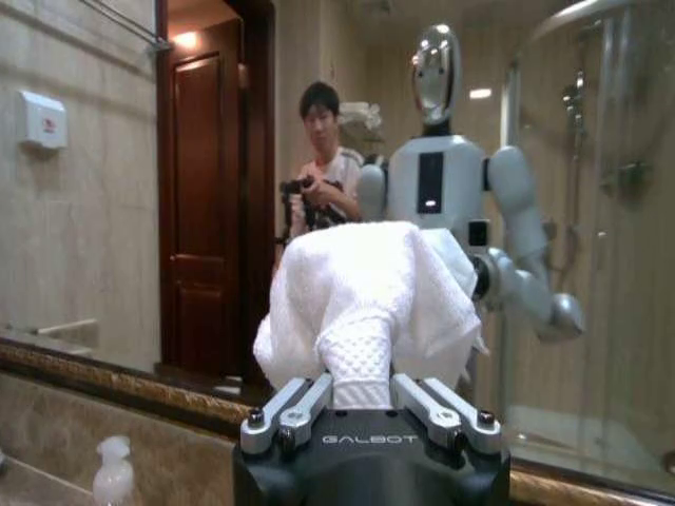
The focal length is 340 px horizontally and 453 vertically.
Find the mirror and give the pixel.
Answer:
[95,211]

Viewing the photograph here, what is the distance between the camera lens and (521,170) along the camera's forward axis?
875mm

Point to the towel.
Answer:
(364, 306)
